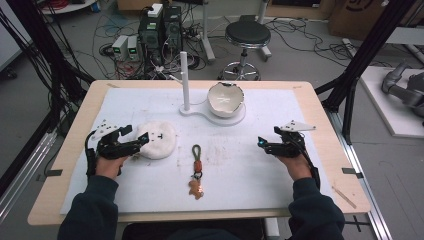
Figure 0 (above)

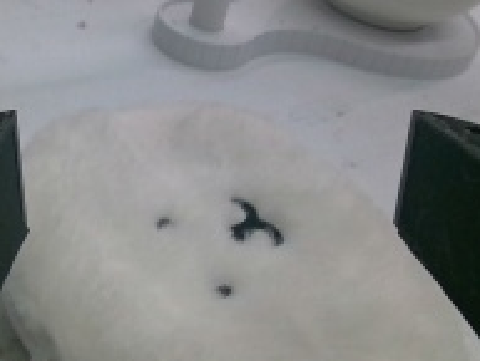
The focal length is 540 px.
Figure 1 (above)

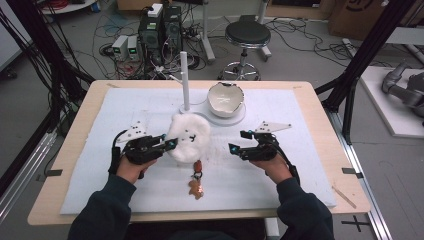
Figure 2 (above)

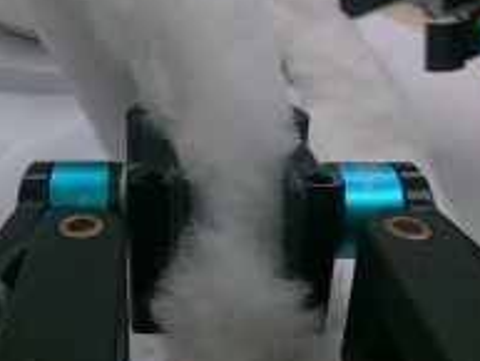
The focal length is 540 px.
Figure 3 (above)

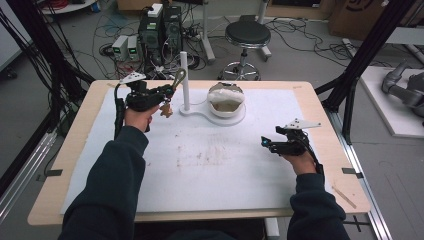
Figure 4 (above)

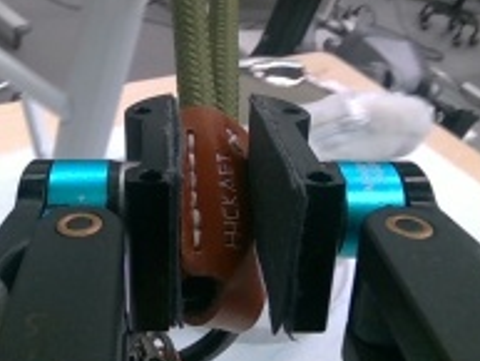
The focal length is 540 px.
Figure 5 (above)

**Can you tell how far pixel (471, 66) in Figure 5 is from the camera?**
roughly 299.9 centimetres

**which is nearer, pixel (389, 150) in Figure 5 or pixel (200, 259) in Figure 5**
pixel (200, 259) in Figure 5

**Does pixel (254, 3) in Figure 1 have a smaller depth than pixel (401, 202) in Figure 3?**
no

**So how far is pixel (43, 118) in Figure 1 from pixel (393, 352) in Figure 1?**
roughly 16.3 centimetres

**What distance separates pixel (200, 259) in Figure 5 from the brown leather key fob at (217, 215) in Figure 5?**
roughly 1.1 centimetres

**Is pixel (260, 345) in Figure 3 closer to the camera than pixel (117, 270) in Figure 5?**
no

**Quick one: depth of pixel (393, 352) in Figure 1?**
roughly 15.8 centimetres

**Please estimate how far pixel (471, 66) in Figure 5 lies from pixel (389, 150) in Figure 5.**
roughly 301.6 centimetres

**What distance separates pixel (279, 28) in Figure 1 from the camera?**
roughly 32.4 centimetres

